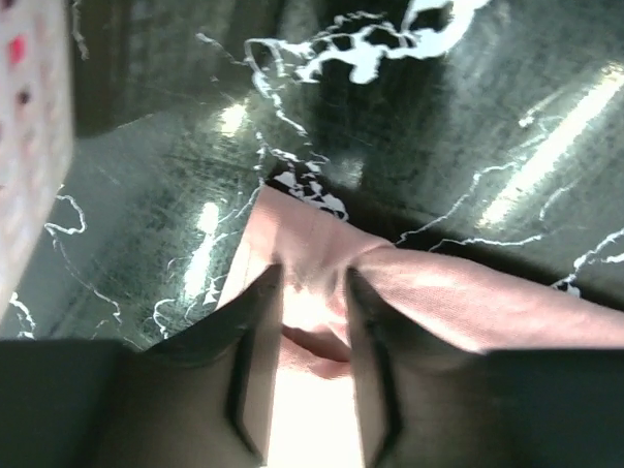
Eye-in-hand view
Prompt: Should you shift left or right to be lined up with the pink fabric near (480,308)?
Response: It's right for the pink fabric.

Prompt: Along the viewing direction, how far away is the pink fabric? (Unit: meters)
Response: Roughly 0.144 metres.

